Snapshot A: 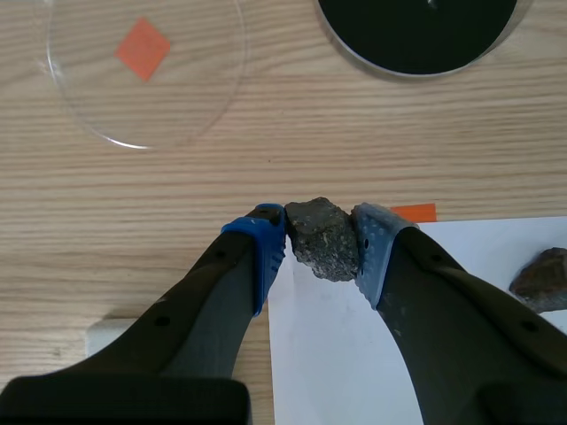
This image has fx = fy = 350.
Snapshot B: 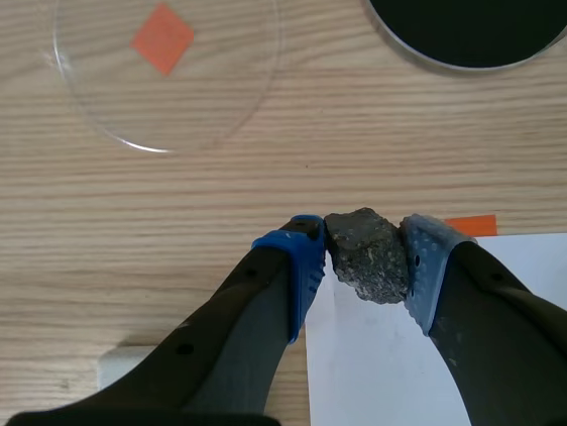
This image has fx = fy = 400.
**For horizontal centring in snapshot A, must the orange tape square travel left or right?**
right

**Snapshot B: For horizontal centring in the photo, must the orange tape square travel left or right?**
right

